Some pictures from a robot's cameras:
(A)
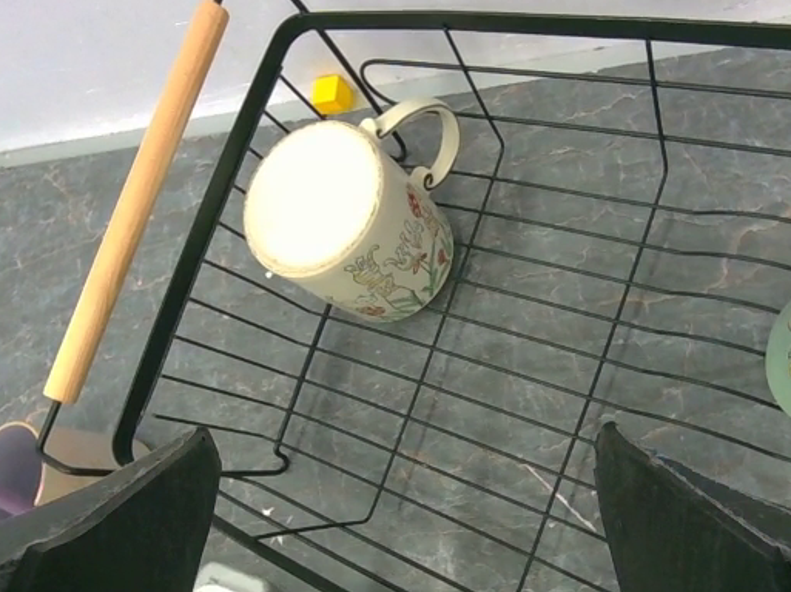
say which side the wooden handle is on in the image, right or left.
left
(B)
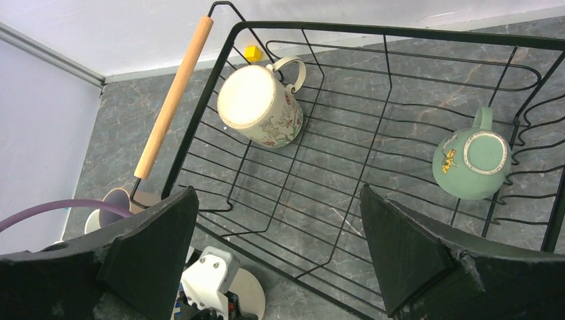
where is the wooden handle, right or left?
left
